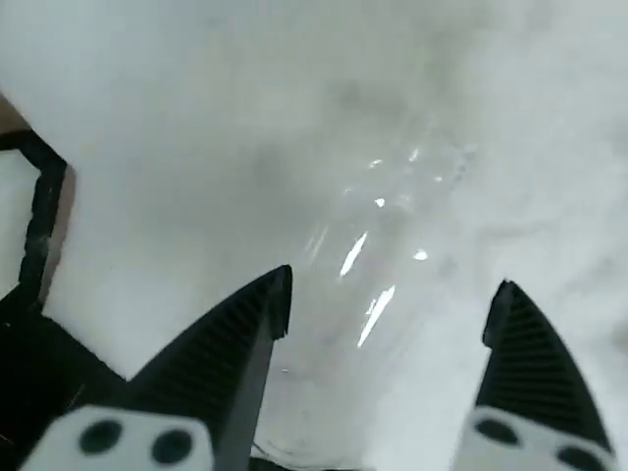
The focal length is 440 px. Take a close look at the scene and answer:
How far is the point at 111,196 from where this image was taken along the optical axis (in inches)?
5.92

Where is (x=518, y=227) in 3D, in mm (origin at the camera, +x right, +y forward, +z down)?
(66, 148, -3)

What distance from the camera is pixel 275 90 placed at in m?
0.133

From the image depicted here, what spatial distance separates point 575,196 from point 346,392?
0.111m

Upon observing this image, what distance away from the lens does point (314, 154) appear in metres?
0.140

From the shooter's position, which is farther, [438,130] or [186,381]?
[438,130]

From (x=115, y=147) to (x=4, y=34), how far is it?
0.145ft

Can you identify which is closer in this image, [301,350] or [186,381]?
[186,381]

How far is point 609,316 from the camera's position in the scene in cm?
15.9

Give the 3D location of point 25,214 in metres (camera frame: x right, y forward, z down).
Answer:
(-0.102, 0.153, -0.007)

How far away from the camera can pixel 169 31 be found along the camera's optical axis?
0.129 metres

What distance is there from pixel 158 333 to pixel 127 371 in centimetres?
2.4

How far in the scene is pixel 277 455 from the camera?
0.194m

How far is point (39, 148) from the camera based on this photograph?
145 millimetres

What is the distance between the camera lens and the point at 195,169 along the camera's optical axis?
0.144 m

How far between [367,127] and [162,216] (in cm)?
7.5

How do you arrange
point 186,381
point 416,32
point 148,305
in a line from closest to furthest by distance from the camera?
point 186,381, point 416,32, point 148,305
